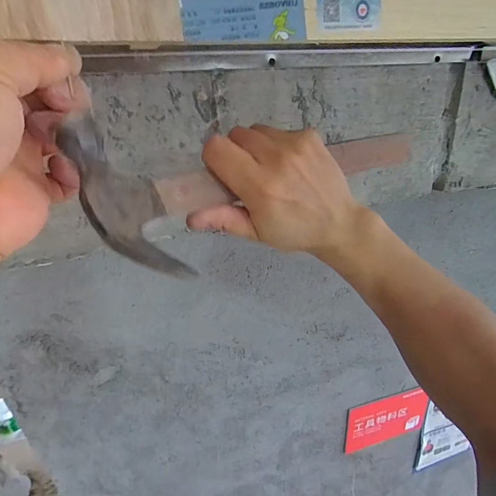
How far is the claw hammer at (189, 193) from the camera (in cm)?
29.5
